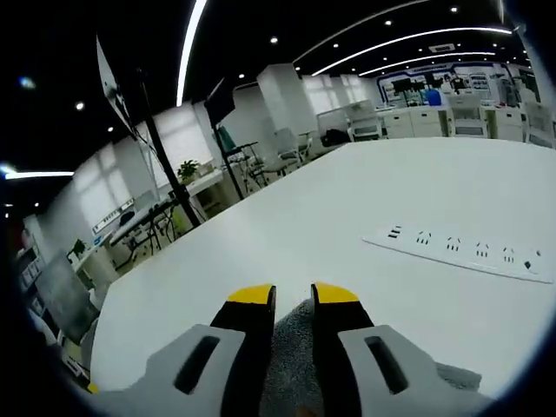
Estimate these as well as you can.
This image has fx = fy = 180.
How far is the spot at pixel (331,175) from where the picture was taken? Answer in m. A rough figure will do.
0.52
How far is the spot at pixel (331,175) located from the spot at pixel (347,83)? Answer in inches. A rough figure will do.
263
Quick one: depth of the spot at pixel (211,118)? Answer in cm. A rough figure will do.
166
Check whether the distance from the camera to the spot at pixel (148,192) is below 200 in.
Yes
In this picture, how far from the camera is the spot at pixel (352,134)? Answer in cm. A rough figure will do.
216
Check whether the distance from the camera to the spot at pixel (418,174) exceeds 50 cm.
No
